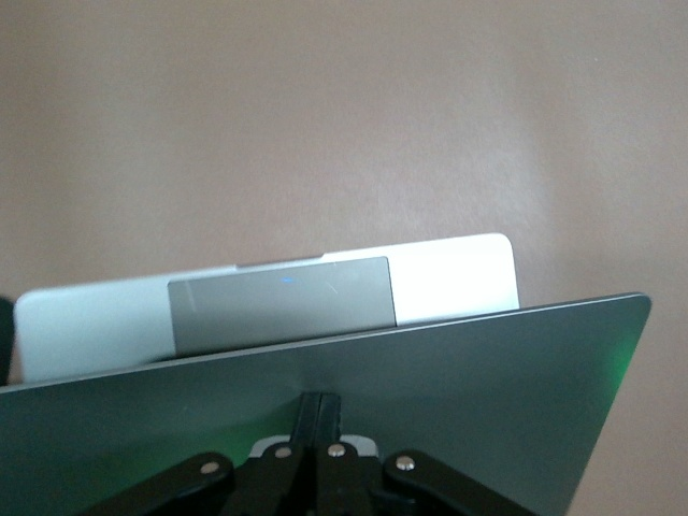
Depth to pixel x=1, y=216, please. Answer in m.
0.243 metres or so.
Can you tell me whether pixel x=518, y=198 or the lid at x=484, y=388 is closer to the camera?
The lid at x=484, y=388, it seems.
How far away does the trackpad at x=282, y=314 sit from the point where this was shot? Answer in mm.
The trackpad at x=282, y=314 sits about 256 millimetres away.
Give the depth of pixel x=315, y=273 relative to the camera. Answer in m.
It's about 0.260 metres away.
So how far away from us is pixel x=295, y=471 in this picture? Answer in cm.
About 10.9 centimetres.
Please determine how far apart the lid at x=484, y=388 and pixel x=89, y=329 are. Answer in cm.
Approximately 21.9 centimetres.
